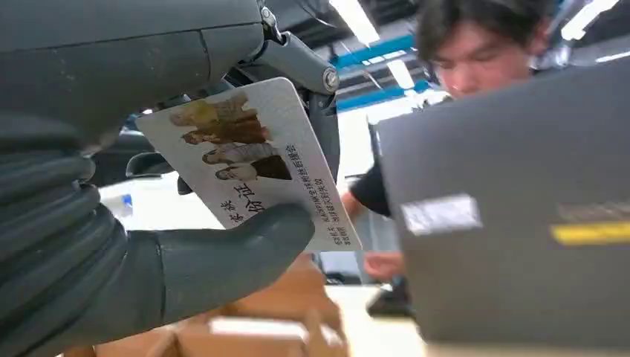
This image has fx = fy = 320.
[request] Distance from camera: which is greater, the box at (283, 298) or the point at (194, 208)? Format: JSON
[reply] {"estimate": "point at (194, 208)"}
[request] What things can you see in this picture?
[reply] robot hand, card, person, grey panel, cardboard box, ceiling lights
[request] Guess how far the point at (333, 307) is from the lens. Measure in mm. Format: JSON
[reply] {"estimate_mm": 206}
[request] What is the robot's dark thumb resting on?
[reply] the printed card
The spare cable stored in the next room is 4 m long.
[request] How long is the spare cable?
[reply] 4 m
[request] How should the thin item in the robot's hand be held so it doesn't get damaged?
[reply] gently by its edges, without bending
